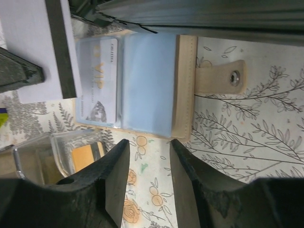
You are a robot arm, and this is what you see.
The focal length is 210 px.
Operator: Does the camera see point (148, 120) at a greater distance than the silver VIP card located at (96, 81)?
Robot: No
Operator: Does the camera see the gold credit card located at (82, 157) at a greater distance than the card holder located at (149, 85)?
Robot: Yes
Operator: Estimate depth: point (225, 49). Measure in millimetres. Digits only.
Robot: 160
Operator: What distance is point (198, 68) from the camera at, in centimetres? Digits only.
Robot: 17.2
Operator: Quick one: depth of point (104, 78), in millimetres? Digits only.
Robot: 214
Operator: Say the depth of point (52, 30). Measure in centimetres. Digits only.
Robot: 17.6
